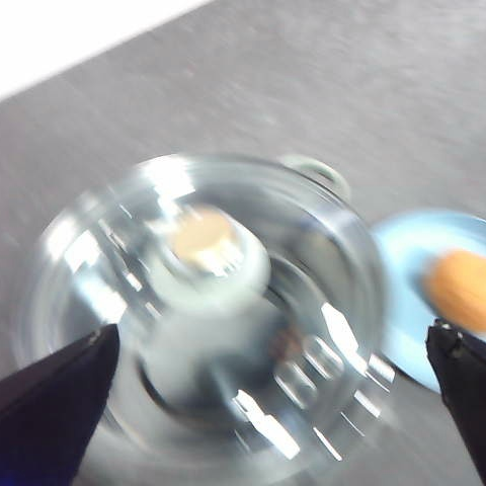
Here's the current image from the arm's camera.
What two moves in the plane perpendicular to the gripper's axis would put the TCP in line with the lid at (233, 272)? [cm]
The sideways and vertical offset from the gripper's axis to the lid at (233, 272) is 2.5 centimeters to the left and 4.2 centimeters down.
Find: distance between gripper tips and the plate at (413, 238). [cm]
About 39.2 centimeters from the plate at (413, 238).
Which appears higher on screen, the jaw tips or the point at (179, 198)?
The point at (179, 198) is higher in the camera image.
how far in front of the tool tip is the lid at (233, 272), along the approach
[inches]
Around 5.4 inches to go.
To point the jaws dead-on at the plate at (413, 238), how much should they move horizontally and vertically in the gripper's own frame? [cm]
Shift 14.8 centimeters to the right and 9.6 centimeters down.
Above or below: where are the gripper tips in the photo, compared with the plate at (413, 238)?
In the photo, the gripper tips are below the plate at (413, 238).
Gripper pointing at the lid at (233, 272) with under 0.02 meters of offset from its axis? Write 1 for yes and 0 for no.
0
